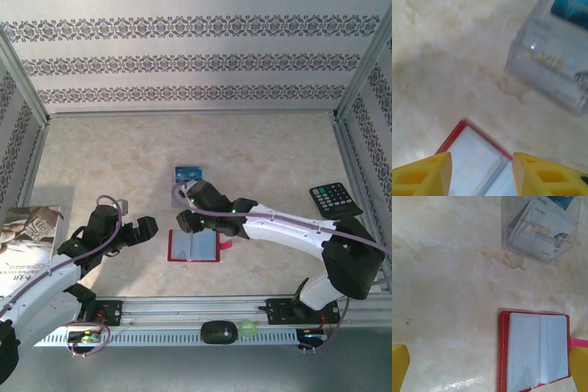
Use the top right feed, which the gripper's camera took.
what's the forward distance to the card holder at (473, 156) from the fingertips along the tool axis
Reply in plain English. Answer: Only counting the approach direction, the card holder at (473, 156) is forward of the fingertip plane by 71 mm.
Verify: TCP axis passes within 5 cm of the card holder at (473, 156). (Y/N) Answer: N
